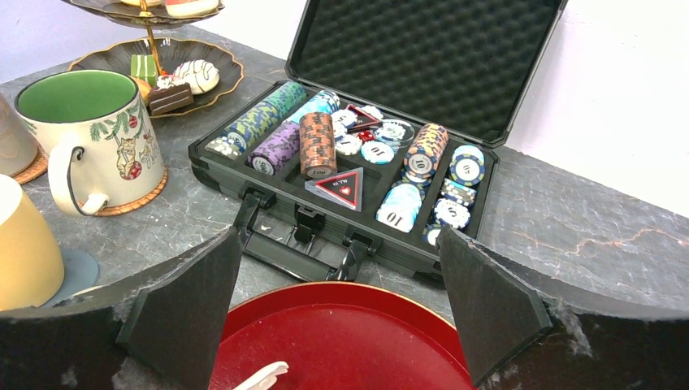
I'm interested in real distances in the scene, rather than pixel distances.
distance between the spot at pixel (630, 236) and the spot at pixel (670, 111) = 171 mm
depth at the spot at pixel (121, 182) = 364 mm
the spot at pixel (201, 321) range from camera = 108 mm
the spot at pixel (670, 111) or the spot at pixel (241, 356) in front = The spot at pixel (241, 356)
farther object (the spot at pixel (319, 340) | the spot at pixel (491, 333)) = The spot at pixel (319, 340)
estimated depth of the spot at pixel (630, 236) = 451 mm
